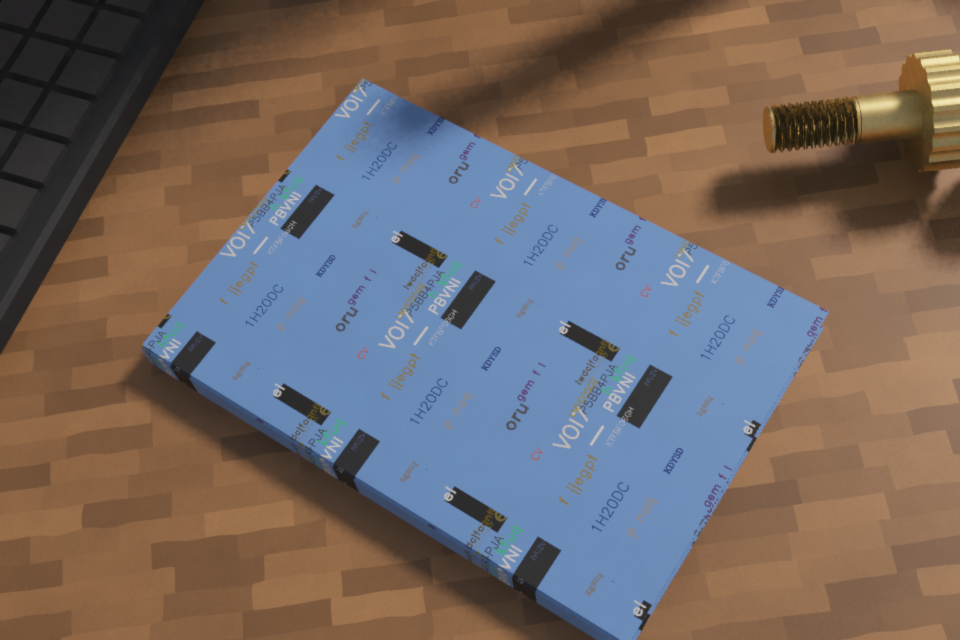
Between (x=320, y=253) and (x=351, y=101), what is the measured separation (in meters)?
0.061

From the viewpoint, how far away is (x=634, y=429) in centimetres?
39.7

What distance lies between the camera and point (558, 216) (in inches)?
17.04

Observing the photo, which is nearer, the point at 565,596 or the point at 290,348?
the point at 565,596

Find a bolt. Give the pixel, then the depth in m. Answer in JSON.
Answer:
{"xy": [883, 116], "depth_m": 0.424}

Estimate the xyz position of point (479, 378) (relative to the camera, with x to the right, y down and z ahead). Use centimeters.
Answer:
(0.0, 1.8, 40.8)

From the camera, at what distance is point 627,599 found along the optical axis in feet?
1.226

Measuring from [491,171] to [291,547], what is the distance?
0.456 ft

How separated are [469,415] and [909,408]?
0.134m

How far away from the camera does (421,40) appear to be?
0.485 metres

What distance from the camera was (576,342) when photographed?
411mm

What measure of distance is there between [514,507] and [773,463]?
0.263ft

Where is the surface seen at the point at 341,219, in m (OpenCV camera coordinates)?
(-0.046, -0.033, 0.439)

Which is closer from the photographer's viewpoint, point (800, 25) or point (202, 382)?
point (202, 382)

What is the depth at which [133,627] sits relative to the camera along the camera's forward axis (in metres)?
0.393

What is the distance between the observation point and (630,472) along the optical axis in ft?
1.282

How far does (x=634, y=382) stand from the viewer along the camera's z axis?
1.325 ft

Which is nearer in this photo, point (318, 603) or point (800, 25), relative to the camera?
point (318, 603)
